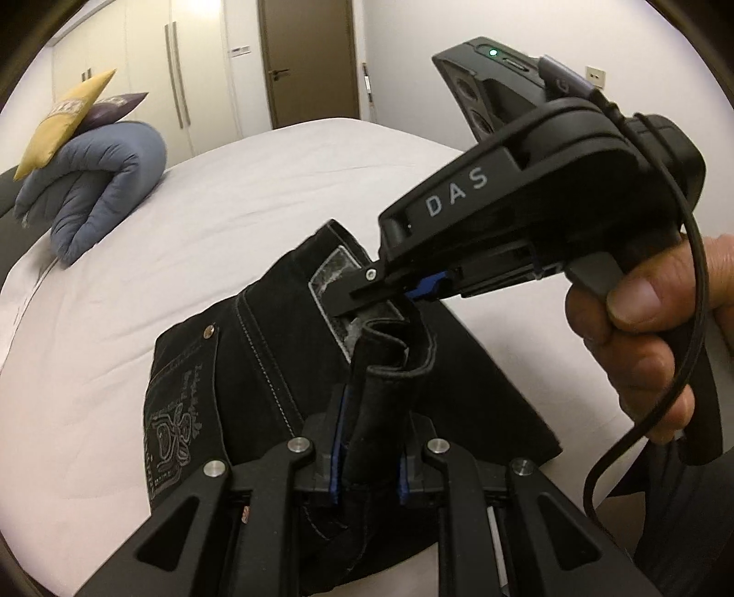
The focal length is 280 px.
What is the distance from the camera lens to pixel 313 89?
2214 millimetres

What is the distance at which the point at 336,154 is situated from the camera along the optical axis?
69.3 cm

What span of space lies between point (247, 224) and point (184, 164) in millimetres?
1033

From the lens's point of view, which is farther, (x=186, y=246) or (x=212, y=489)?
(x=186, y=246)

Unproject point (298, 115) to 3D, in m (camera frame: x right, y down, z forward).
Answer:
(-0.725, -2.116, 2.365)

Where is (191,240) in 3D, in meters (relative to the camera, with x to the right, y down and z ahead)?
(-0.320, -0.140, 0.429)

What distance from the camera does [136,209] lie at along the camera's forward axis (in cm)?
65.5

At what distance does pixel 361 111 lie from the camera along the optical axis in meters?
2.629

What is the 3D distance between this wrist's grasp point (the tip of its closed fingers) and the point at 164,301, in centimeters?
34.6

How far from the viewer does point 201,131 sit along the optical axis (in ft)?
5.329

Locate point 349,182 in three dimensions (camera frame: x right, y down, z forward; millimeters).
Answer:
(-37, -275, 531)

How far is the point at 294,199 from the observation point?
0.491 meters

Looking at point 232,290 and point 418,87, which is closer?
point 232,290

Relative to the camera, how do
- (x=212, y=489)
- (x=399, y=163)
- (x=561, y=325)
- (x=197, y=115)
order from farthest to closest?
(x=197, y=115), (x=399, y=163), (x=561, y=325), (x=212, y=489)

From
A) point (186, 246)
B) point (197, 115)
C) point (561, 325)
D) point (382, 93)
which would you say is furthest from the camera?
point (382, 93)

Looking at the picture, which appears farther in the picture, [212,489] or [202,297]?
[202,297]

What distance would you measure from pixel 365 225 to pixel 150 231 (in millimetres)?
517

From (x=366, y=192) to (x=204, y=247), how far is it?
30.2 cm

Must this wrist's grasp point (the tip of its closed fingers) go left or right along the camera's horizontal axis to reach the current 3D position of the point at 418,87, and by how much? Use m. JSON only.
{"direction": "right", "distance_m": 0.428}

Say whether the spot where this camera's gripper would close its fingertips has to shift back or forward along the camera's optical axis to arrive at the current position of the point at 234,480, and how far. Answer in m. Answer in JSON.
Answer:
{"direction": "back", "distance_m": 0.056}

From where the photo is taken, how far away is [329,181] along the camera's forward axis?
539 mm

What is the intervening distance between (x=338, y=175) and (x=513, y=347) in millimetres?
509

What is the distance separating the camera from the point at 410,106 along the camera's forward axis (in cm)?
202.8

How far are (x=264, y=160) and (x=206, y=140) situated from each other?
1.678 m

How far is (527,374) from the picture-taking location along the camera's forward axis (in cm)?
20.9

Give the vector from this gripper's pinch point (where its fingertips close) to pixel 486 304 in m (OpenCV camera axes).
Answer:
(0.117, -0.047, 0.132)
